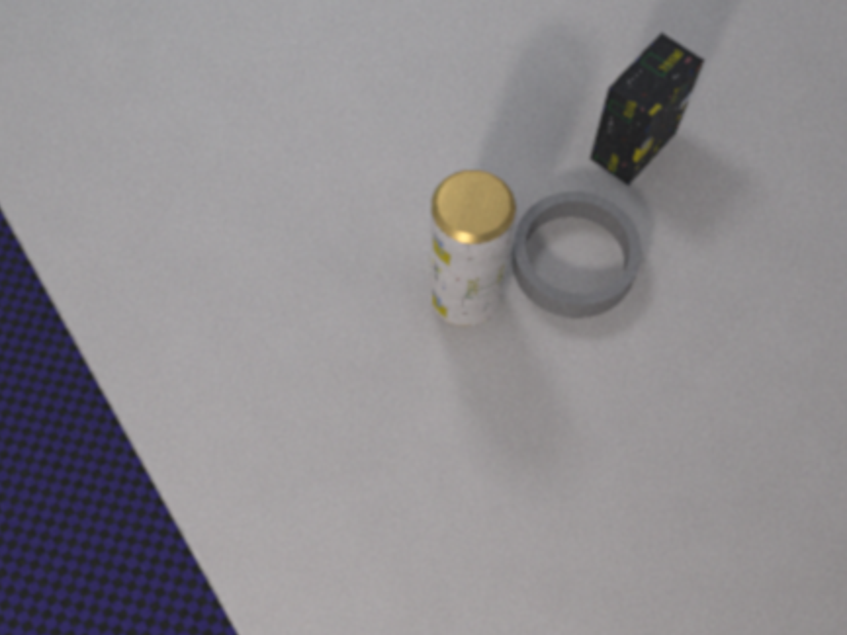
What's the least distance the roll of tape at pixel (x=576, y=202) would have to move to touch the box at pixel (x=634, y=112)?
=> 3.3 cm.
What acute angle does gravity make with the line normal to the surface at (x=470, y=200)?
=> 0°.
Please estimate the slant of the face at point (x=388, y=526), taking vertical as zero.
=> 90°.
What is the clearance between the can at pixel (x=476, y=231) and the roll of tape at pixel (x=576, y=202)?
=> 1.3 cm.
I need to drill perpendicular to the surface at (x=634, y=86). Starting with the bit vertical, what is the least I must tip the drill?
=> 0°.
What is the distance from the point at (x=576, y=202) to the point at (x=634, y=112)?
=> 8.1 cm.
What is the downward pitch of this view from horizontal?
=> 66°.
